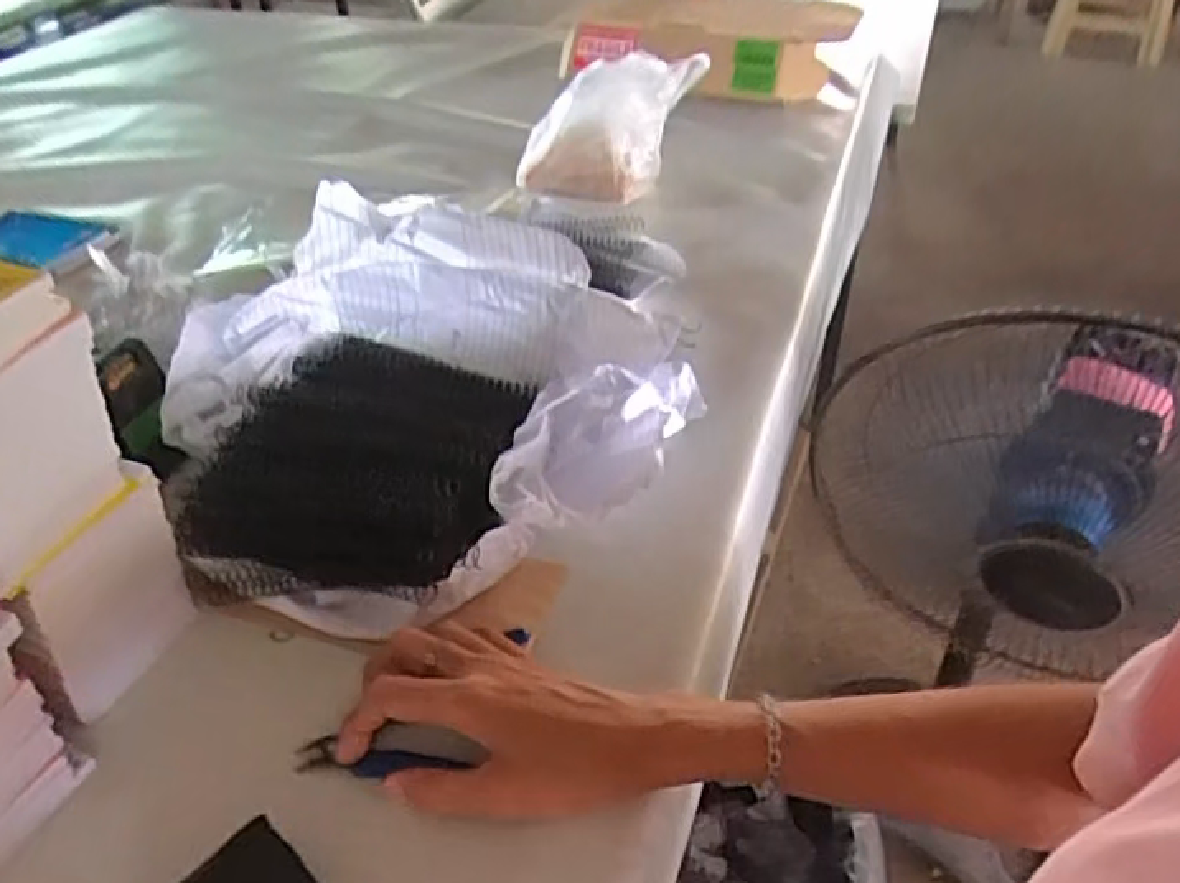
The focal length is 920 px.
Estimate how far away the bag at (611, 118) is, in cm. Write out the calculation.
Edges: (516, 185), (709, 58)
Physical size: about 22.2 cm
Size in the image = sqrt((709 - 516)^2 + (185 - 58)^2) = 231 px
Depth = focal length * physical size / size in the image = 920 * 22.2 / 231 = 88.4 cm
